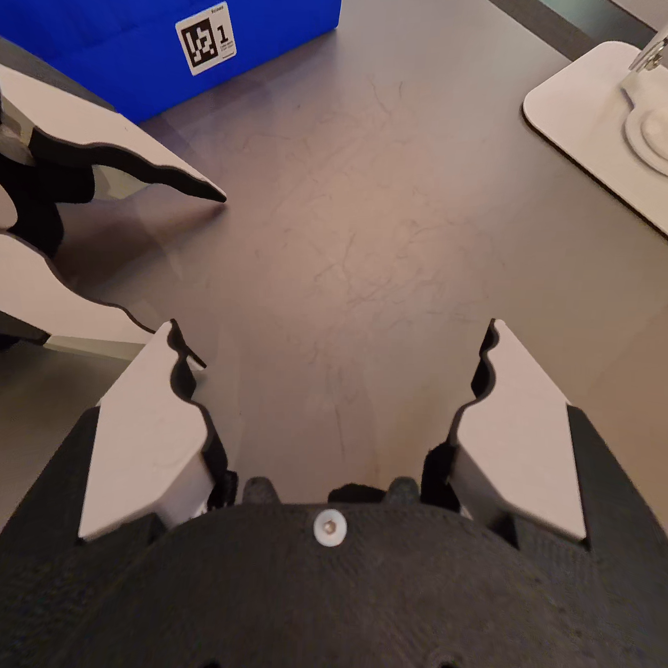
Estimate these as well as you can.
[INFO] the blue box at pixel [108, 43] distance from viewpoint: 7in.
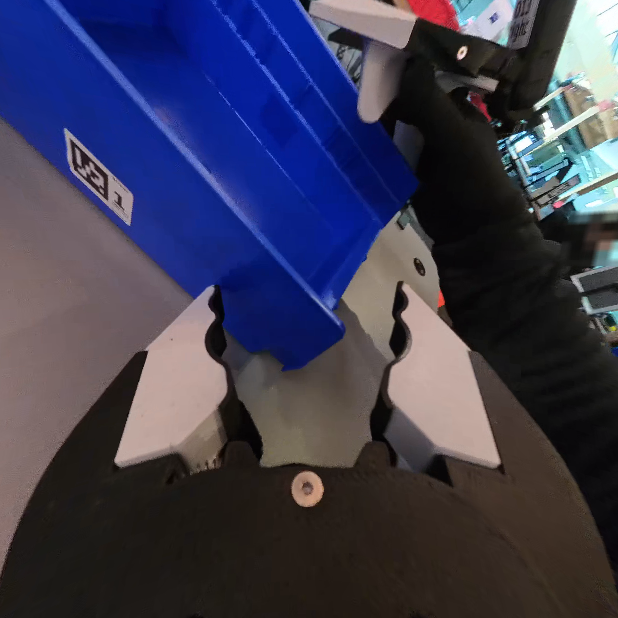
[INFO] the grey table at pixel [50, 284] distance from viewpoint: 5in.
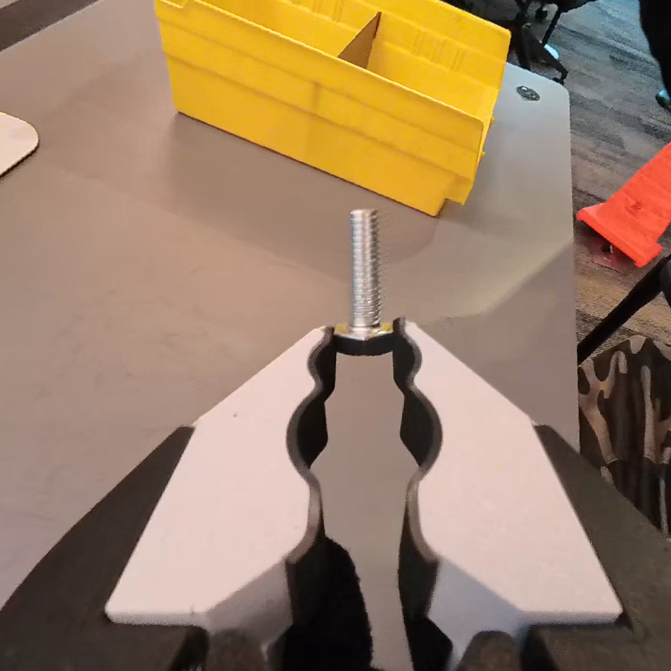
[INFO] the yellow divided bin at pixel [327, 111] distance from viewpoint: 17in.
